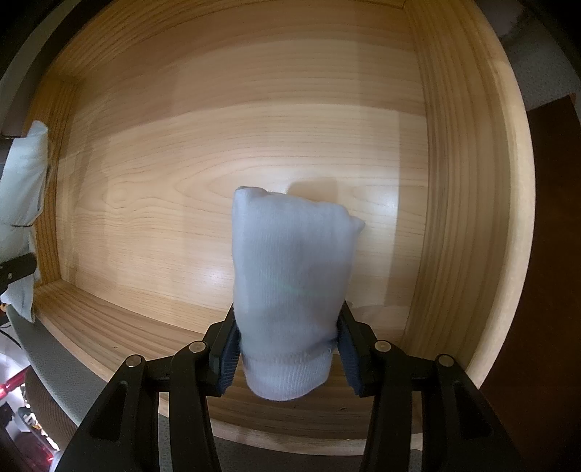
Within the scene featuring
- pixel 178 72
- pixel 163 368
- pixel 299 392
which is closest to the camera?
pixel 163 368

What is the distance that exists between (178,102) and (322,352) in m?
0.201

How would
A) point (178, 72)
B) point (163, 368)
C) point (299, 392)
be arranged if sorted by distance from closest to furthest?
1. point (163, 368)
2. point (299, 392)
3. point (178, 72)

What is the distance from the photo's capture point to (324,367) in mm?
96

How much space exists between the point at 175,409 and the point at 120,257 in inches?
7.46

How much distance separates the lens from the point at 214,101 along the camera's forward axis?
0.135 meters

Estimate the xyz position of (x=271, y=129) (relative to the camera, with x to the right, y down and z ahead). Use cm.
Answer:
(-1.1, -7.8, 13.5)

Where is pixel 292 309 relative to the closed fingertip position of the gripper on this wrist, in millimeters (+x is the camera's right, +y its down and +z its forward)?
(0, -11, -43)

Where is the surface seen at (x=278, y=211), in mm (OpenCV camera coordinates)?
(-4, -13, 82)

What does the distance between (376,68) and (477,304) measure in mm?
161

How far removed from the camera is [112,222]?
16.9cm

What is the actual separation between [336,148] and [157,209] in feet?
0.470

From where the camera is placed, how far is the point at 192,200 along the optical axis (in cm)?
15.3

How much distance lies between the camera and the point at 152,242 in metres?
0.165

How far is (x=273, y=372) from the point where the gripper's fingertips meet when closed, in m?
0.046

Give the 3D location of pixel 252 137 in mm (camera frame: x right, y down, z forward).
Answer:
(-25, -74, 138)

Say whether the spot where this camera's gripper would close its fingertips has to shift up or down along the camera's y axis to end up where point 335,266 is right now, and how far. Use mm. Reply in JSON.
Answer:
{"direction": "up", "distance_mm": 28}

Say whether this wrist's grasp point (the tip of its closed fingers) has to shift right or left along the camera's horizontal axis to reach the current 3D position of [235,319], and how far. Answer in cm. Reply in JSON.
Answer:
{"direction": "left", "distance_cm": 2.5}

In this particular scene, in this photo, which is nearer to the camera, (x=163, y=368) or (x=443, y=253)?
(x=163, y=368)

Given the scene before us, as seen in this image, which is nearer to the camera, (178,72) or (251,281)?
(251,281)

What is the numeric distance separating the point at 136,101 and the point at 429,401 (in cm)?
28.9

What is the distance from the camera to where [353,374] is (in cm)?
7.3

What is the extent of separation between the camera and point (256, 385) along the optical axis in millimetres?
91

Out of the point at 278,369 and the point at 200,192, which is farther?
the point at 200,192

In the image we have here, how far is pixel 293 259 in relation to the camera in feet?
0.276

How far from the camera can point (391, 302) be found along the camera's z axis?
147 millimetres

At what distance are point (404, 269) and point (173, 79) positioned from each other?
0.793 feet
